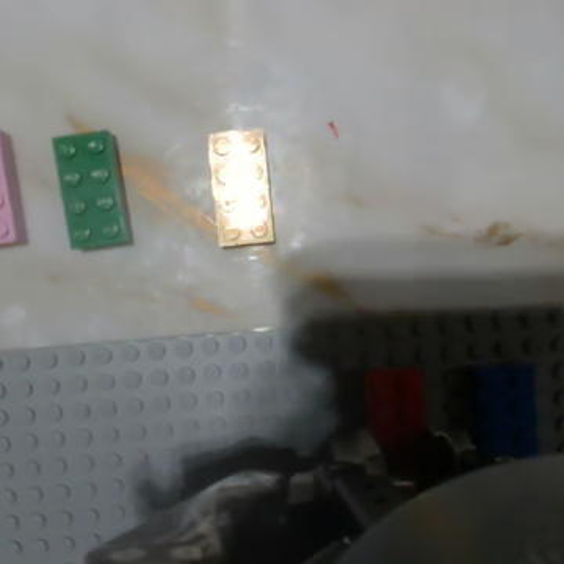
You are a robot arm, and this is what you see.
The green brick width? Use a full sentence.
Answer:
For the green brick, the width is 0.7 inches.
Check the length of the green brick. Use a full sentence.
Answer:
From one end to the other, the green brick is roughly 1.3 inches.
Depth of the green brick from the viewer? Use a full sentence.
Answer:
The green brick appears at a camera distance of 8.0 inches.
